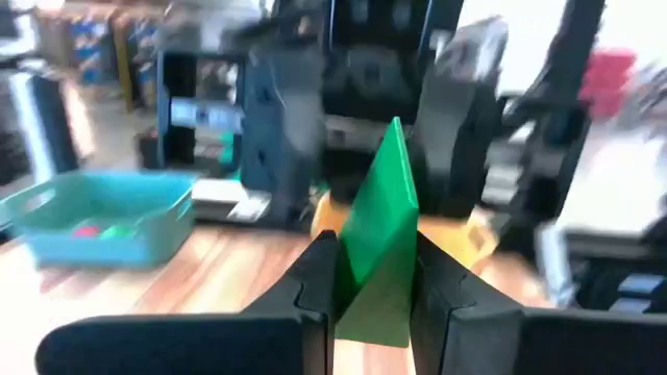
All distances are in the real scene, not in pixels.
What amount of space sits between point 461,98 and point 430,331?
90 millimetres

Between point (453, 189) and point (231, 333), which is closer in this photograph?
point (231, 333)

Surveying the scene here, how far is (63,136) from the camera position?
173.0cm

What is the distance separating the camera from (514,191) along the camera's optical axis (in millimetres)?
156

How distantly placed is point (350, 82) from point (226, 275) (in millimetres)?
347

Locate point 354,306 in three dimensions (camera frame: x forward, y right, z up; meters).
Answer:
(0.089, 0.005, -0.031)

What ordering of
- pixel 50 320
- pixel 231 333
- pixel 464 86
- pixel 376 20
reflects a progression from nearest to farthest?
pixel 231 333 < pixel 464 86 < pixel 376 20 < pixel 50 320

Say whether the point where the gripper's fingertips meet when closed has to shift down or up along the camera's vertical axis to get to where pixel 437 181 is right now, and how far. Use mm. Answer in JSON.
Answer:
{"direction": "up", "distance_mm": 23}

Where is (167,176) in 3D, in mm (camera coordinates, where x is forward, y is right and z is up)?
(520, -260, 22)

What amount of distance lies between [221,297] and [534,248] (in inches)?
17.23

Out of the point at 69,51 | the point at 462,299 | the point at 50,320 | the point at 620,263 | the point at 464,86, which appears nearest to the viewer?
the point at 462,299

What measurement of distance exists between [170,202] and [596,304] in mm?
677

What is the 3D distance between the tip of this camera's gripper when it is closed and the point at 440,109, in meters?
0.063

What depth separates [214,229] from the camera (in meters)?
0.532

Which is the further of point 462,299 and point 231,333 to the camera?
point 462,299

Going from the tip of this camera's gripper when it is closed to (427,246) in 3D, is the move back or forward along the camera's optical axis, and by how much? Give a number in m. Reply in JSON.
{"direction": "back", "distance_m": 0.018}

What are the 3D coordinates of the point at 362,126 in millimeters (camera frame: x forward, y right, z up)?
(150, 12, 28)

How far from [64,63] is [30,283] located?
4488 mm

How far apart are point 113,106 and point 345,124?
4.839 metres

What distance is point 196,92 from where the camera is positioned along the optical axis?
15.3 cm

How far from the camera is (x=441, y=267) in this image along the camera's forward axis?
79 mm

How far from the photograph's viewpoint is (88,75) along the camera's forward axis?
3.782 meters

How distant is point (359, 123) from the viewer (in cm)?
15.0

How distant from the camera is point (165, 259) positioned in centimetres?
44.3

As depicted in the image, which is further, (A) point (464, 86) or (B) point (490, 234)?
(B) point (490, 234)

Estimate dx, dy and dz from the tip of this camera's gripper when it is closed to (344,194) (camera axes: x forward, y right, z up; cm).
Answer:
(5.2, -0.6, 1.7)

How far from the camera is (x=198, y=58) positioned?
14.7cm
